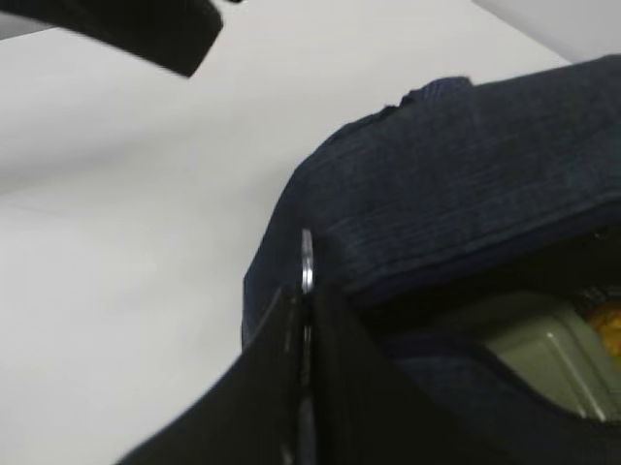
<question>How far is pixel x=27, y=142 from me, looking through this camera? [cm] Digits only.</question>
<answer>44</answer>
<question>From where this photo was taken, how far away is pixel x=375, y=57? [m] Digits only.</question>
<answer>0.53</answer>
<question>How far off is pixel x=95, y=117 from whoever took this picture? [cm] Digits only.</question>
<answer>46</answer>
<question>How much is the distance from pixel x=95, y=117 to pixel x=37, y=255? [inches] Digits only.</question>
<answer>6</answer>
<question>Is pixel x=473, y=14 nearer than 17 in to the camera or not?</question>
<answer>No.</answer>
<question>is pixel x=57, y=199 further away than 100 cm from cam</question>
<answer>No.</answer>
